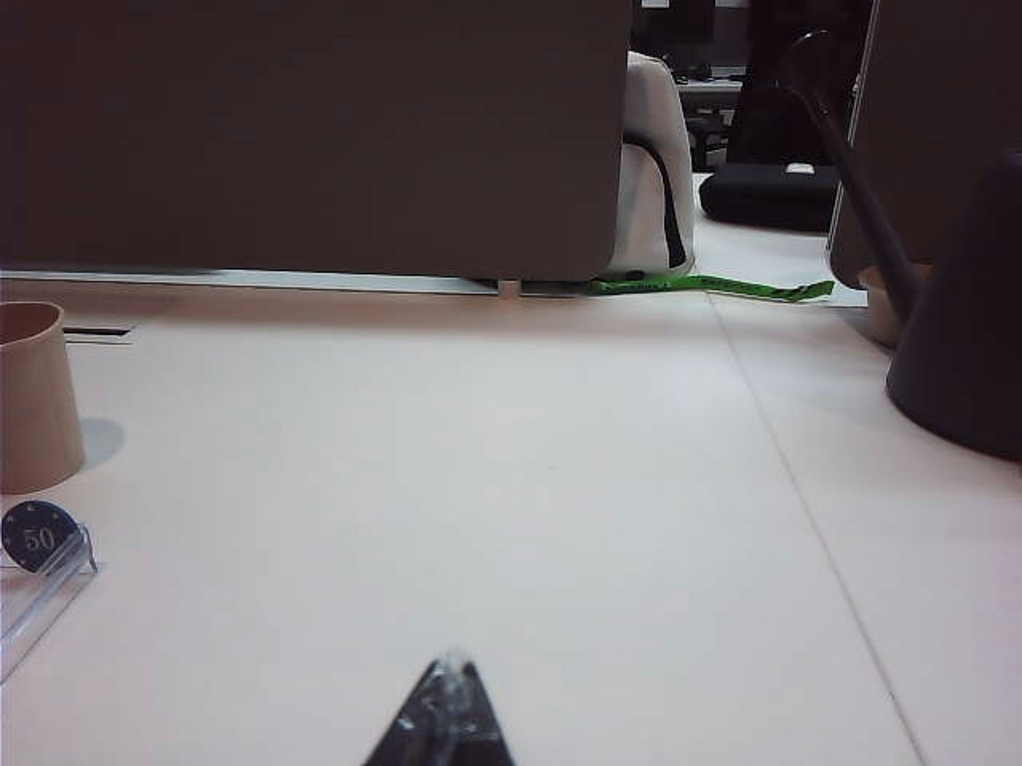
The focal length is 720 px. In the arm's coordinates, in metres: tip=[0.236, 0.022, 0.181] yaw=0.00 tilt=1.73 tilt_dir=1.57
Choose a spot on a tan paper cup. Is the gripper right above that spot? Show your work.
Tan paper cup: at (40, 431)
Going straight down, the gripper lands: below the picture
Gap right in the picture ≈ -0.265 m
Gap up in the picture ≈ 0.283 m
Picture right, in the arm's axes = (cos(yaw), sin(yaw)) = (cos(0.00), sin(0.00)) = (1.000, 0.000)
Picture up, in the arm's axes = (-sin(yaw), cos(yaw)) = (0.000, 1.000)
Move = gap right × picture right + gap up × picture up = -0.265 × (1.000, 0.000) + 0.283 × (0.000, 1.000) = (-0.265, 0.283) m
Target = tip + move = (0.236, 0.022) + (-0.265, 0.283) = (-0.029, 0.305) m
Distance to move = √((-0.265)² + 0.283²) = 0.388 m
Lined up (within 0.02 m)? 0.388 ≥ 0.02, so no
